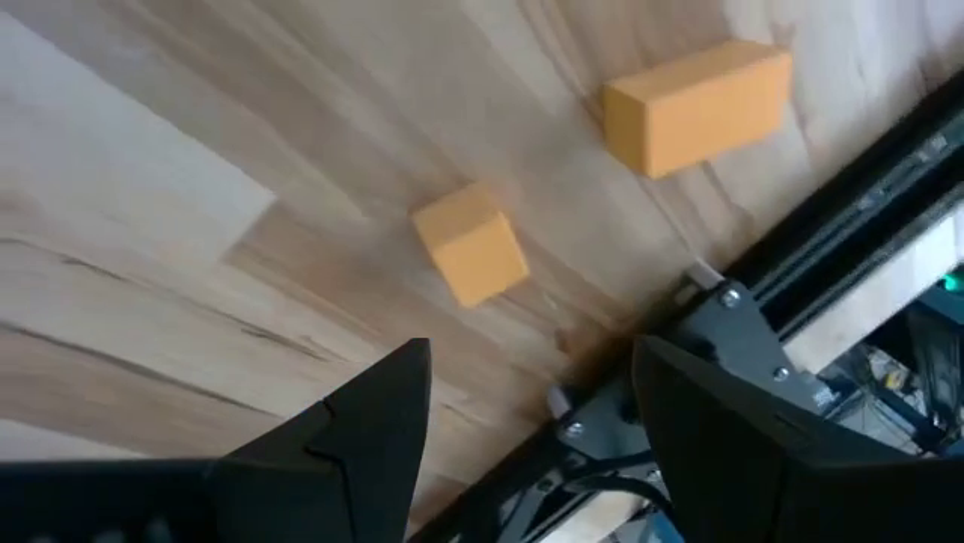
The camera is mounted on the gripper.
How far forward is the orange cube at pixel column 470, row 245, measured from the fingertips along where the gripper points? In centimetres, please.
7 centimetres in the pointing direction.

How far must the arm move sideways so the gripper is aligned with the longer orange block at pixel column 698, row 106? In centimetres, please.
6 centimetres right, roughly.

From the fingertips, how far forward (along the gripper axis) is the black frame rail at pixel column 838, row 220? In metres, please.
Looks like 0.15 metres.

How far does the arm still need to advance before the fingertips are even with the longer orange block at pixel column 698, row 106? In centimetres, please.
9 centimetres forward.

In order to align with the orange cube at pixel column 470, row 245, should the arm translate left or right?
For the orange cube at pixel column 470, row 245, it's left.

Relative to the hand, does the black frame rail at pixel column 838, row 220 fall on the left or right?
Pretty sure it's right.

